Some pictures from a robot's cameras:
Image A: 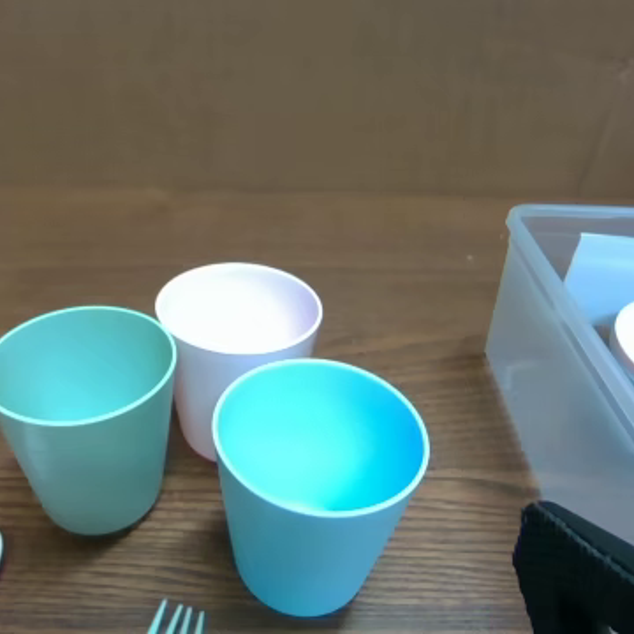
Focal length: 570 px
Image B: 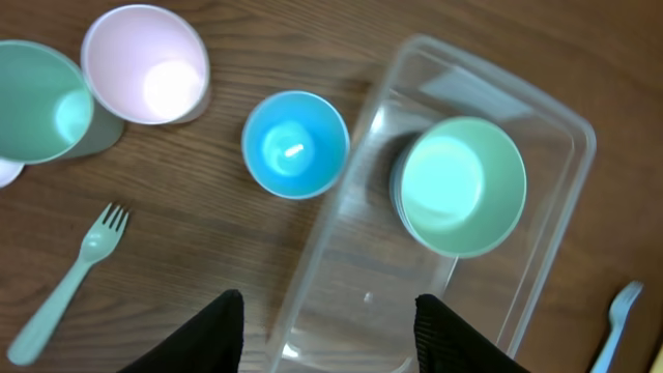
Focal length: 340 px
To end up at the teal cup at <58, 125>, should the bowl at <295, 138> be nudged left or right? left
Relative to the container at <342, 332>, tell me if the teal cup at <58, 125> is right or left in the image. left
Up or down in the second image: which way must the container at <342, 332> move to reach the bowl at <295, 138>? up
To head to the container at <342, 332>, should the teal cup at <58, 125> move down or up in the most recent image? down
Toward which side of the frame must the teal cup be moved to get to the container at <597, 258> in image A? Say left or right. right
